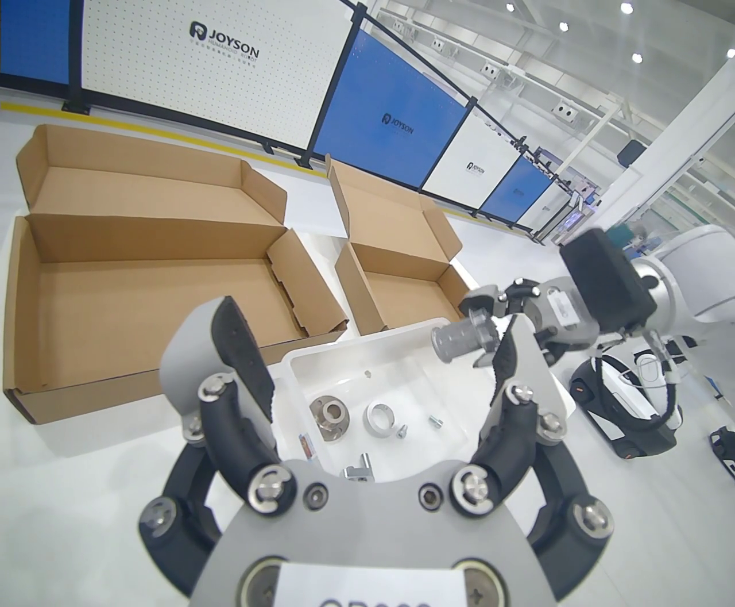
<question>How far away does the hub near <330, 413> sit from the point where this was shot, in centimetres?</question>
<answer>36.5 cm</answer>
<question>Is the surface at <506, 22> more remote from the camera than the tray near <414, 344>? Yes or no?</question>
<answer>Yes</answer>
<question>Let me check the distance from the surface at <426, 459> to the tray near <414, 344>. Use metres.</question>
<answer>0.175 m</answer>
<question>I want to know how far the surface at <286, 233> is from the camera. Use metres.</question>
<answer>0.478 m</answer>
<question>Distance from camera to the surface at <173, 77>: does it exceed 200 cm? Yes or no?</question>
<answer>No</answer>
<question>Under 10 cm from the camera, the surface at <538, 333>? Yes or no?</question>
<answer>No</answer>
